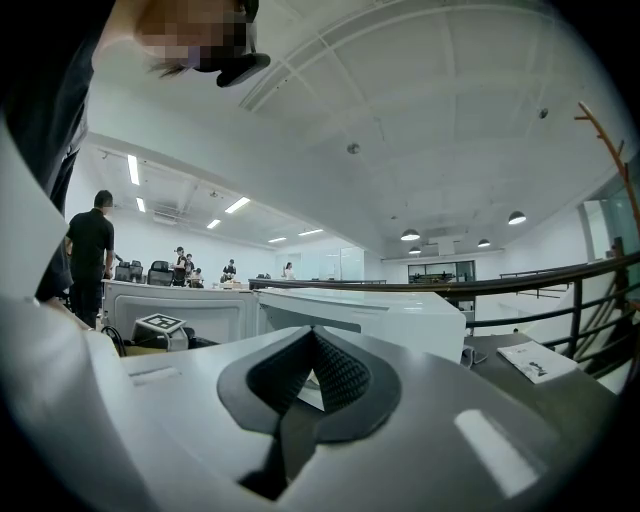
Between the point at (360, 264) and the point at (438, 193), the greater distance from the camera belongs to the point at (360, 264).
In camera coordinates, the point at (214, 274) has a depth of 487 centimeters.
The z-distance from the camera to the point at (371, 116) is 189 centimeters.
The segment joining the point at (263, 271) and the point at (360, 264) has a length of 383 centimeters.
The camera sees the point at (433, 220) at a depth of 435 centimeters.
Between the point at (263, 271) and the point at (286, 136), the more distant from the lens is the point at (263, 271).
